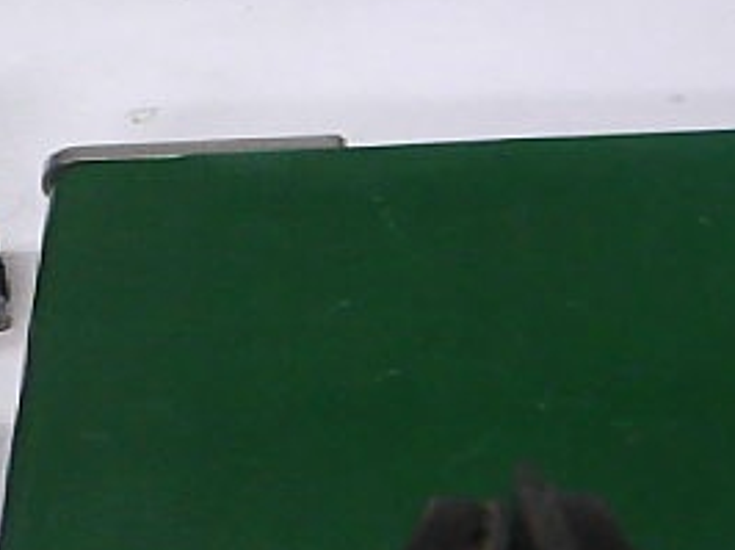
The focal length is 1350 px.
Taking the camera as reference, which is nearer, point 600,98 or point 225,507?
point 225,507

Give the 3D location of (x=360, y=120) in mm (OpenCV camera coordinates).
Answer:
(-2, -52, 455)

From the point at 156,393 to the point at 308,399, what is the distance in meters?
0.036

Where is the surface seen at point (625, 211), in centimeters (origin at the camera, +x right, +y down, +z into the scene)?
(6.6, -1.6, 34.4)

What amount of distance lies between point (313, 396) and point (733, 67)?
21.7 cm

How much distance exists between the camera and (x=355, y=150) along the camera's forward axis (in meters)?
0.361

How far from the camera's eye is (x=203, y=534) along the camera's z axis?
1.003 feet

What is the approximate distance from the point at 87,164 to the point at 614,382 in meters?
0.150

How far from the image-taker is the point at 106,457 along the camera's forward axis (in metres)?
0.318

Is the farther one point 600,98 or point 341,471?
point 600,98

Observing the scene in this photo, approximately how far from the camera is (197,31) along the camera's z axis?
0.481 meters

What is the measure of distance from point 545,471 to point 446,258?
6.3 cm

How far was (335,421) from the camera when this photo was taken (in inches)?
12.54

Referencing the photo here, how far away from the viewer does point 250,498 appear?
12.18 inches

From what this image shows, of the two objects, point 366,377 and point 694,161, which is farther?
point 694,161

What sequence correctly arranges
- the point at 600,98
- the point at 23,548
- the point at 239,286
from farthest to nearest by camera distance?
1. the point at 600,98
2. the point at 239,286
3. the point at 23,548

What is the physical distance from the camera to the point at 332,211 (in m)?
0.351

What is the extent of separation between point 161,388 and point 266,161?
0.069 metres

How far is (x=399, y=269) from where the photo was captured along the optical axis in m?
0.340

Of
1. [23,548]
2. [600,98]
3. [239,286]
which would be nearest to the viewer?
[23,548]

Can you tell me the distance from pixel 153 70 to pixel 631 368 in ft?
0.738

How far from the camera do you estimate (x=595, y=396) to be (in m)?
0.316

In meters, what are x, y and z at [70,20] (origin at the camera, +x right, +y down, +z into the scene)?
(-0.103, -0.089, 0.489)
